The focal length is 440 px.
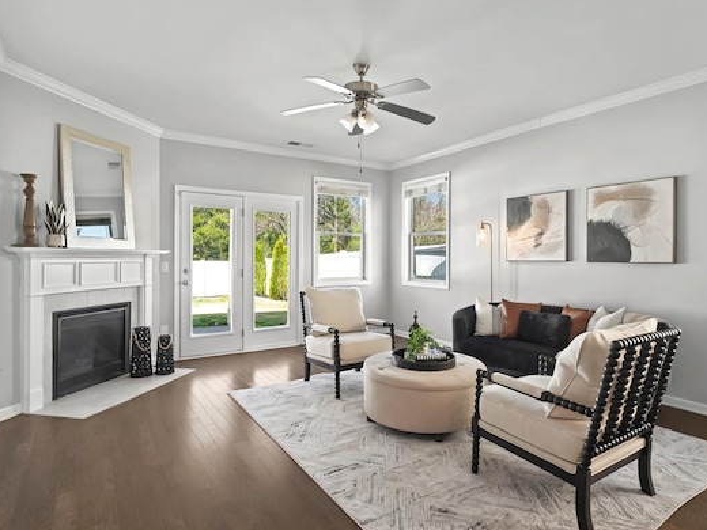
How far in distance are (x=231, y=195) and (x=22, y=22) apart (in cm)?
316

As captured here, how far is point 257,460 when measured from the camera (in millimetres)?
3078

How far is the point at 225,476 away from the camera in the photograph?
9.40ft

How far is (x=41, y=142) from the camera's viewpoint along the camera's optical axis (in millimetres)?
4169

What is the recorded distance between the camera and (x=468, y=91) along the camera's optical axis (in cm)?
412

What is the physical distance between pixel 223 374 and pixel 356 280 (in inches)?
111

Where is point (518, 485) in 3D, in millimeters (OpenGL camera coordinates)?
(984, -1306, -2625)

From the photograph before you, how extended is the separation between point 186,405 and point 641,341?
367 cm

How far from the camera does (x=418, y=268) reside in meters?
7.08

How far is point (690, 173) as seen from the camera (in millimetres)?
3701

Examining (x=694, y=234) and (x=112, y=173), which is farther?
(x=112, y=173)

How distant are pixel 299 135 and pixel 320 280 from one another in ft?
7.53

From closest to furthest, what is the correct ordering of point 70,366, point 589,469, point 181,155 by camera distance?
point 589,469 → point 70,366 → point 181,155

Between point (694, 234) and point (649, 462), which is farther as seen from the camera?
point (694, 234)

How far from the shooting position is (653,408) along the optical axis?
246 centimetres

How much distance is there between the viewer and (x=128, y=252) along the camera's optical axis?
4.97 meters

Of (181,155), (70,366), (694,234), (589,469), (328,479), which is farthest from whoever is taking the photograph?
(181,155)

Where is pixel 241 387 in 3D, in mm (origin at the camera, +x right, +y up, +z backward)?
(-1135, -1249, -4647)

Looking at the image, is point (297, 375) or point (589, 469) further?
point (297, 375)

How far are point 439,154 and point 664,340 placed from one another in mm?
4672

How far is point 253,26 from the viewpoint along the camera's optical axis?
3004mm

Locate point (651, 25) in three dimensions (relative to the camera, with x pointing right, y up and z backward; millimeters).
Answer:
(2023, 1627, -2823)

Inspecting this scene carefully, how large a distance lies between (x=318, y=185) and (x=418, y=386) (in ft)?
14.3
